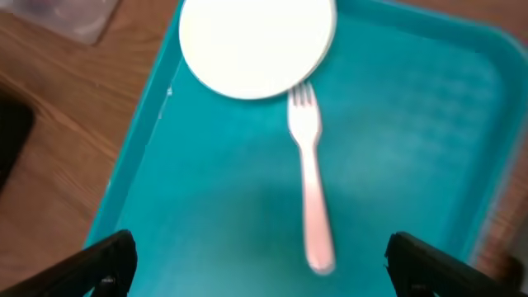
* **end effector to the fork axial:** 14.5 cm.
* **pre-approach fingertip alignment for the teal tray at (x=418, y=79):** 13.1 cm to the right, 3.0 cm up.
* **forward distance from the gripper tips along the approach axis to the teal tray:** 15.6 cm.
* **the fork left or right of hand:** Right.
